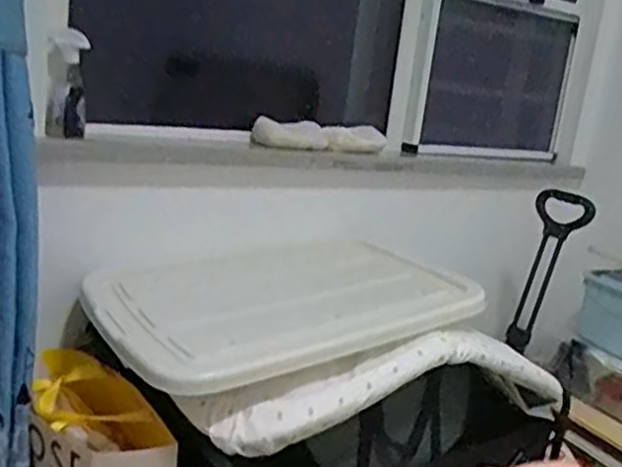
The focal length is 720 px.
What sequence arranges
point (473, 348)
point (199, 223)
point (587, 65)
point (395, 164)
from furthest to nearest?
point (587, 65) → point (395, 164) → point (199, 223) → point (473, 348)

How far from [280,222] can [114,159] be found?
1.319 feet

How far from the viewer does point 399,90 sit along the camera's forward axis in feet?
5.922

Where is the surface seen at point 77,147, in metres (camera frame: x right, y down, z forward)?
(-0.404, -0.149, 1.262)

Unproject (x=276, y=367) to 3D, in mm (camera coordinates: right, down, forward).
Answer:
(-54, 208, 1118)

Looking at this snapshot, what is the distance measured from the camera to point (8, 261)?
3.835ft

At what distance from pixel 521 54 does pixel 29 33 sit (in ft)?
4.311

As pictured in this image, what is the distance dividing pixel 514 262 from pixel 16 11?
1.381 metres

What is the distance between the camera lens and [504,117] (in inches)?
77.40

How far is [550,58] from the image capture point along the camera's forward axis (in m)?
2.001

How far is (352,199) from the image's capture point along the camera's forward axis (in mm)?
1652

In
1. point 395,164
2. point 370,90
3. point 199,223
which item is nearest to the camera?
point 199,223

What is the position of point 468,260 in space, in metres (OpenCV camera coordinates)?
(0.425, 0.073, 1.920)

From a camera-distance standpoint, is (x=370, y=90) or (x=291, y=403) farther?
(x=370, y=90)

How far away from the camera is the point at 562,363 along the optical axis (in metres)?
1.765

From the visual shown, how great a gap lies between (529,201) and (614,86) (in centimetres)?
42.5

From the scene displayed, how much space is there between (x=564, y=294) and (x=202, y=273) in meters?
0.977

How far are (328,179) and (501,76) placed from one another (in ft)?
2.205

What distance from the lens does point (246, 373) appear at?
1102 mm

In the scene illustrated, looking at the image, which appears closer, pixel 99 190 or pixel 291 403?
pixel 291 403

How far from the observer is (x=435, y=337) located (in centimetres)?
122.6

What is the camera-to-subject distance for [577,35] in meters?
1.995

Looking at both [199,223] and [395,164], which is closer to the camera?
[199,223]
